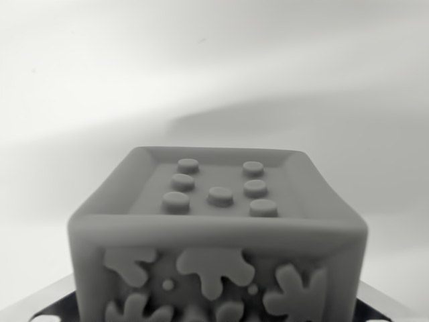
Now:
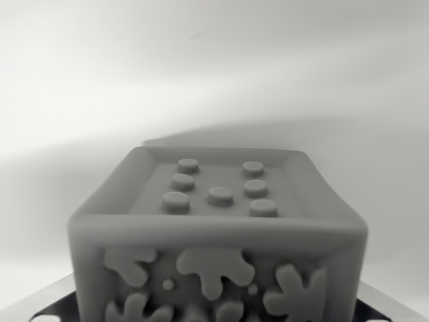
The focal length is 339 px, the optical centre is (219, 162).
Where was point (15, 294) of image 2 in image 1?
[53, 249]
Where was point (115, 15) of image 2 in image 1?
[139, 24]
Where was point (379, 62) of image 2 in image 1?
[343, 60]
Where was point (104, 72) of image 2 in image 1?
[130, 68]
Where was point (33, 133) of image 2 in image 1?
[73, 117]
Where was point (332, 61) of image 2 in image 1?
[307, 60]
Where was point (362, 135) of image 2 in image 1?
[331, 118]
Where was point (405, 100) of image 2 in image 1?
[364, 90]
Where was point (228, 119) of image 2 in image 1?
[227, 106]
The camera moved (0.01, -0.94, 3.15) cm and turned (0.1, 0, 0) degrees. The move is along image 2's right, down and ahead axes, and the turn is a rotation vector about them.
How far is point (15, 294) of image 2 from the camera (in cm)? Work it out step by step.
Match in image 1: (53, 249)
Lens distortion: small
With the camera's turn undone = (53, 249) rotated by (-0.1, 0, 0) degrees = (53, 250)
Parallax in y = 250 − 294 = -44 px
Pixels from centre = 250 − 162 = 88 px
Depth = (focal length × move down − pixels from centre × move ahead) / parallax = (339 × (-0.94) − 88 × 3.15) / (-44) = (-318.66 − 277.2) / (-44) = -595.86 / (-44) = 13.5 cm
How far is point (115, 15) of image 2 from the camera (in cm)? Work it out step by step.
Match in image 1: (139, 24)
Lens distortion: small
With the camera's turn undone = (139, 24) rotated by (-0.1, 0, 0) degrees = (139, 25)
Parallax in x = 139 − 115 = 24 px
Pixels from centre = 139 − 219 = -80 px
Depth = (focal length × move right − pixels from centre × move ahead) / parallax = (339 × 0.01 − (-80) × 3.15) / 24 = (3.39 − (-252)) / 24 = 255.39 / 24 = 10.6 cm
